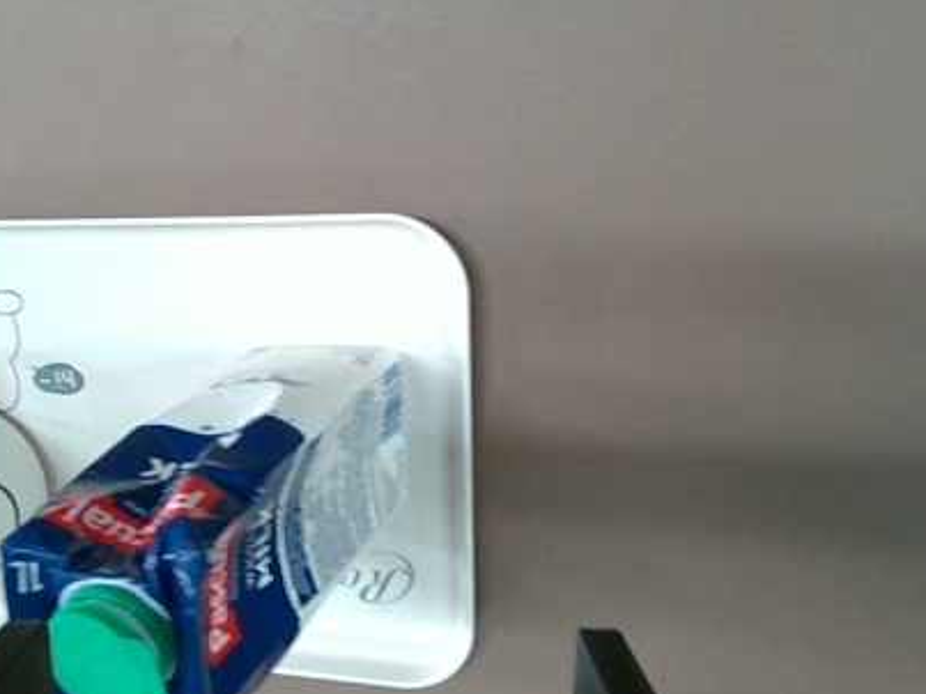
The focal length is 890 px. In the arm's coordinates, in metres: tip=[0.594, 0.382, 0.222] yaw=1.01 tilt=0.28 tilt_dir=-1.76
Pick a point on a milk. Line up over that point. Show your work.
Milk: pixel (226, 554)
Going straight down, the gripper lands at: (485, 356)
Offset right in the image: about -0.045 m
Offset up in the image: about -0.013 m
Image right, in the arm's axes = (cos(yaw), sin(yaw)) = (cos(1.01), sin(1.01)) = (0.532, 0.847)
Image up, in the arm's axes = (-sin(yaw), cos(yaw)) = (-0.847, 0.532)
Move = offset right * image right + offset up * image up = -0.045 * (0.532, 0.847) + (-0.013) * (-0.847, 0.532) = (-0.013, -0.045) m
Target = tip + move = (0.594, 0.382) + (-0.013, -0.045) = (0.581, 0.337) m
Distance to move = sqrt((-0.013)^2 + (-0.045)^2) = 0.047 m
Already lined up (within 0.02 m)? 0.047 >= 0.02, so no
